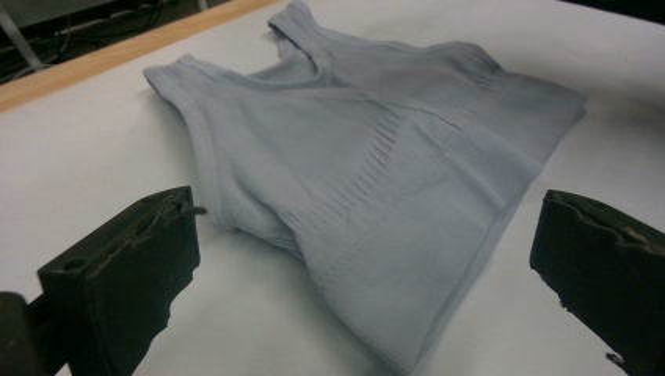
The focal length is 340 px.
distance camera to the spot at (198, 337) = 176 mm
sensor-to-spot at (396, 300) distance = 176 mm
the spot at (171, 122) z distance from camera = 293 mm
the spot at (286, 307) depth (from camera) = 187 mm
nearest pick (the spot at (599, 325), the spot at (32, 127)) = The spot at (599, 325)
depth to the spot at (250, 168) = 202 mm
